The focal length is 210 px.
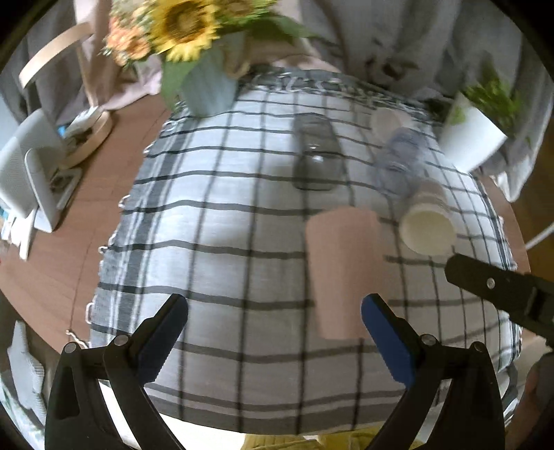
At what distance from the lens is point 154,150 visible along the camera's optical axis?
0.963ft

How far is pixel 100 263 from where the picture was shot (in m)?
0.206

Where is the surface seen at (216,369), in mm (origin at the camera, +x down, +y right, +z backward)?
(129, -55, -169)

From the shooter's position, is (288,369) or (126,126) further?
(126,126)

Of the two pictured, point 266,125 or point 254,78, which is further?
point 254,78

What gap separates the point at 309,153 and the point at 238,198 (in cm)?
10.2

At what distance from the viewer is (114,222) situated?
23.8 cm

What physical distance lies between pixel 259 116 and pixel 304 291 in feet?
0.992

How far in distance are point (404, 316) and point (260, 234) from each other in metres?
0.192

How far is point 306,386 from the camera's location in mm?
165

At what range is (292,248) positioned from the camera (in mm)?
228

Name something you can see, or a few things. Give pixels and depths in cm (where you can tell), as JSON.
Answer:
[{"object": "pink cup", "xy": [341, 270]}, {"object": "bluish clear plastic cup", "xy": [402, 161]}, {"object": "white plant pot", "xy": [471, 135]}, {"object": "wooden table", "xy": [104, 180], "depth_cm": 27.4}, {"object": "white paper cup", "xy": [428, 222], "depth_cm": 19.7}, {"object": "sunflower vase", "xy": [208, 87], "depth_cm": 27.5}]

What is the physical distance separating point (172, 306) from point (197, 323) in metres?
0.115

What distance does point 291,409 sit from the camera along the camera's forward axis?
154 millimetres

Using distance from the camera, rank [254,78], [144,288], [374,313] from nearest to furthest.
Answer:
[374,313] < [144,288] < [254,78]

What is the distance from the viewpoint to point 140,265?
21.0 cm

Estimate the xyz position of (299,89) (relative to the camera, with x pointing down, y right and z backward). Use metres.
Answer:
(-0.319, 0.055, -0.386)

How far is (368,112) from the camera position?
36.8 cm
